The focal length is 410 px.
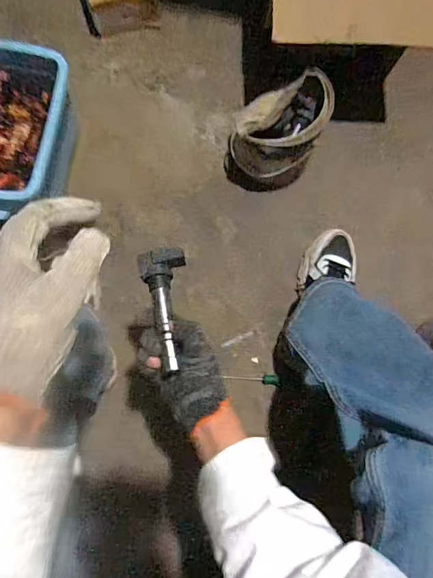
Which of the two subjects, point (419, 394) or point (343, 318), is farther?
point (343, 318)

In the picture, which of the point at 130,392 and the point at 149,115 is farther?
the point at 149,115

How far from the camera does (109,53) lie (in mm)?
822

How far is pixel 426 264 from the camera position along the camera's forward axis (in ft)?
2.60

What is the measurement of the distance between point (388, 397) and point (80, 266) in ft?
1.08

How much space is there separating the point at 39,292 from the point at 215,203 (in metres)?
0.58

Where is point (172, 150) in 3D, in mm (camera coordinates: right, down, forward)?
(-88, -276, 808)

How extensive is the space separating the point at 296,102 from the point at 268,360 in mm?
463

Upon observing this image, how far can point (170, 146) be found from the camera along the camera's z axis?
808 millimetres

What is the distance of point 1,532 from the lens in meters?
0.23

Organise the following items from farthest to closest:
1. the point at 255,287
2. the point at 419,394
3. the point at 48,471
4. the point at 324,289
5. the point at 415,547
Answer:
the point at 255,287
the point at 324,289
the point at 419,394
the point at 415,547
the point at 48,471

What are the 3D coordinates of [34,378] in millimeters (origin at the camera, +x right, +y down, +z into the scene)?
(-105, 51, 233)

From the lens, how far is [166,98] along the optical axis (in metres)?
0.82

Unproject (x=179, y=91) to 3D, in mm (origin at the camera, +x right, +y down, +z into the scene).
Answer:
(-76, -400, 822)

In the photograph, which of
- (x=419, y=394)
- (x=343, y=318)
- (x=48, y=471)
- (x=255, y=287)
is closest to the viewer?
(x=48, y=471)

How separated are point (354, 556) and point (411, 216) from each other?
0.64m

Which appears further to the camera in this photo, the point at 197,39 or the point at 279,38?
the point at 197,39

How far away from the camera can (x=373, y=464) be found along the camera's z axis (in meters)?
0.37

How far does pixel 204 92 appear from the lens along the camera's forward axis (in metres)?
0.82

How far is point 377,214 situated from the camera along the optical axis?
0.80 meters

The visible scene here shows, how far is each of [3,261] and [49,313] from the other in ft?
0.14

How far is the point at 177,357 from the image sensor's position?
1.419 ft

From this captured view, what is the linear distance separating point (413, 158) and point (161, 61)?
0.54 metres
